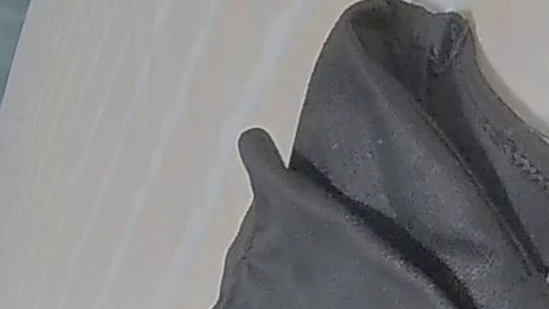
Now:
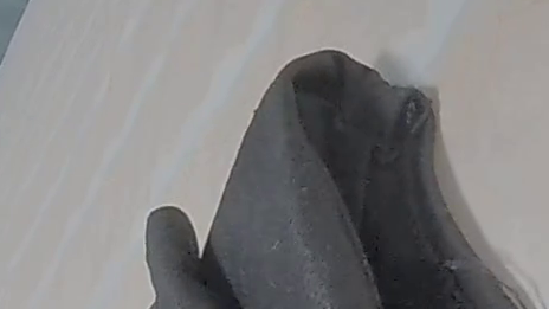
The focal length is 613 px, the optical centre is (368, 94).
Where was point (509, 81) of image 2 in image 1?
out of view
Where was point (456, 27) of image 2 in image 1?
out of view
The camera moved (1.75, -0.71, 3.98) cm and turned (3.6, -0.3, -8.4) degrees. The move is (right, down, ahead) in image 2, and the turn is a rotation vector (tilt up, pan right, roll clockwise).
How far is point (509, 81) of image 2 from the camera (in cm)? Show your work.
Match in image 1: out of view, so can't triangulate
Estimated depth ≈ 11.9 cm
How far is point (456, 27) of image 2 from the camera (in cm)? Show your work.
Match in image 1: out of view, so can't triangulate
Estimated depth ≈ 13.6 cm
